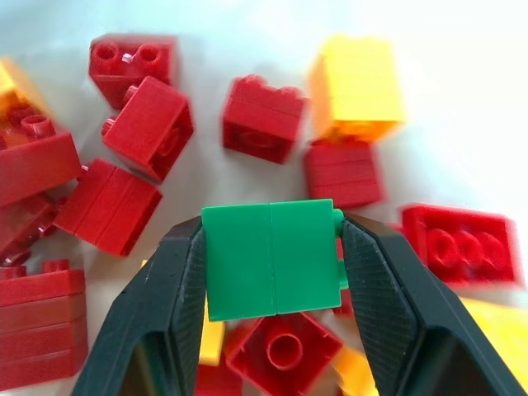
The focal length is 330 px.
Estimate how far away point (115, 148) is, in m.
0.118
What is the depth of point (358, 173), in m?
0.140
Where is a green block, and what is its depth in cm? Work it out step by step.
Pixel: (271, 258)
Endpoints: (271, 202), (279, 314)
Apparent size = √((279 − 271)² + (314 − 202)²) = 112 px
Physical size ≈ 3.2 cm
Distance from the camera = focal length × physical size / apparent size = 330 × 3.2 / 112 = 9.4 cm
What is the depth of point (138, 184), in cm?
12.9
